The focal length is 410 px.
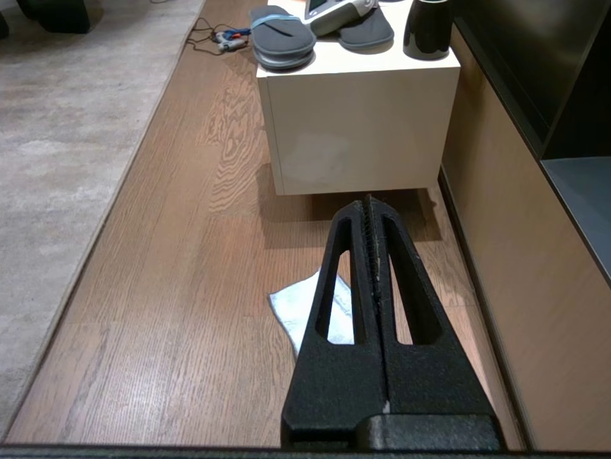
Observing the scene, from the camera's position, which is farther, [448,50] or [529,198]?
[448,50]

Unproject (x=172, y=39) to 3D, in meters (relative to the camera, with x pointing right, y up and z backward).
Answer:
(-0.592, 0.841, -1.827)

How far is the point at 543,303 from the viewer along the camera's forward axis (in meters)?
0.583

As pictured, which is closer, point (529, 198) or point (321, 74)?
point (529, 198)

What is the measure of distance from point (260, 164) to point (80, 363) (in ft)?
2.225

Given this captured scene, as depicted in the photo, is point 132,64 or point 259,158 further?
point 132,64

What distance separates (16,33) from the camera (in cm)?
195.2

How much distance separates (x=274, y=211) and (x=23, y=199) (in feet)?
2.314

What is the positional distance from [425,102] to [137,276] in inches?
29.26

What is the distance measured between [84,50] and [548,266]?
6.501 feet

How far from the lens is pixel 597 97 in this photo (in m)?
0.510

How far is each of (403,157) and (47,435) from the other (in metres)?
0.872

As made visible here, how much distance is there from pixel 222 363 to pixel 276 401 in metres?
0.131

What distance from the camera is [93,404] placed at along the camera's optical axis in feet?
2.542

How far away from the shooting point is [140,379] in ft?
2.620

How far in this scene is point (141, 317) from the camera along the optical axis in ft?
2.930

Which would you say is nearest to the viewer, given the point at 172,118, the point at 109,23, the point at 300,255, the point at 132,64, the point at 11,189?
the point at 300,255

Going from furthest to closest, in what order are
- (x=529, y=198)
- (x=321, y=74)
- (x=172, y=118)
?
(x=172, y=118), (x=321, y=74), (x=529, y=198)

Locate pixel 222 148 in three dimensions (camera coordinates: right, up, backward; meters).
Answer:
(-0.261, 0.256, -1.288)

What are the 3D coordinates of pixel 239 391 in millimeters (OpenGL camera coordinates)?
(-124, -300, -768)

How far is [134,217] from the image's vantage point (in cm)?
110.3

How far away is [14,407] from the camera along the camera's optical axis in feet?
2.532

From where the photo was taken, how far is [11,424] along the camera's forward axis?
75.9 centimetres
